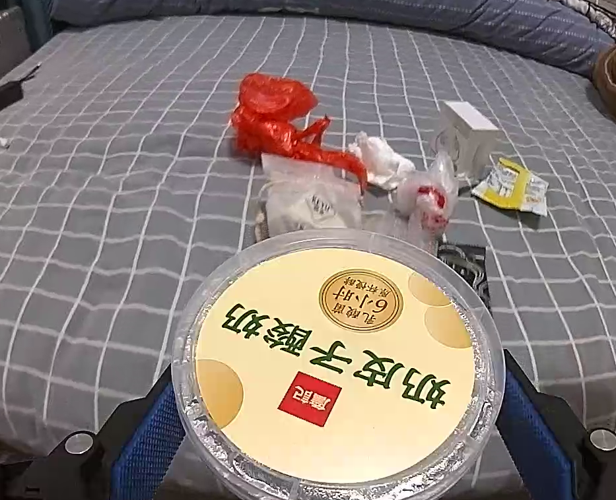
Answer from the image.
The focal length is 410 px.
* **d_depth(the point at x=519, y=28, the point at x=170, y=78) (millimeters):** 182
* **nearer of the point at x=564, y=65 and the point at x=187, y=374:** point at x=187, y=374
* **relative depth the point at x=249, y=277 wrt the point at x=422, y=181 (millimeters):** -251
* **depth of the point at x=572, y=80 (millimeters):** 802
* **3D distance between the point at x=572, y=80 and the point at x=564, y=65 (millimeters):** 73
